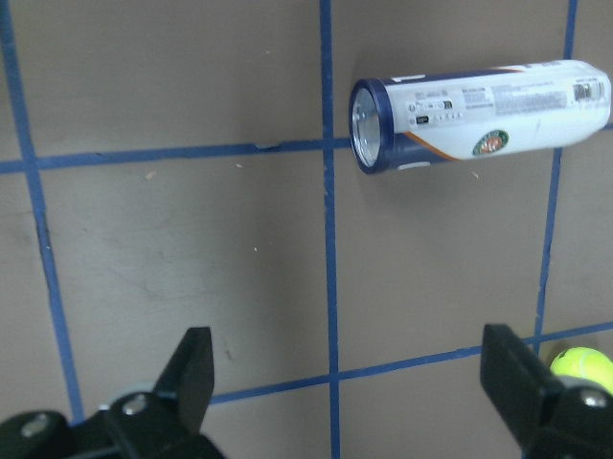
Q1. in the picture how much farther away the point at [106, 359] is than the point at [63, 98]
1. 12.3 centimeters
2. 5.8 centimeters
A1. 2

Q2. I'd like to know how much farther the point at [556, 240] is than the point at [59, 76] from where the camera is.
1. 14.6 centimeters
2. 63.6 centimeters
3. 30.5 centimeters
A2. 1

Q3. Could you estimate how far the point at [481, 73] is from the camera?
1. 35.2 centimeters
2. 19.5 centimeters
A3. 1

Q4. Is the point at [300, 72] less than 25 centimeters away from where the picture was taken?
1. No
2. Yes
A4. 1

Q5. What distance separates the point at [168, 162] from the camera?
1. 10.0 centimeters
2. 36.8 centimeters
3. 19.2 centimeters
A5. 2

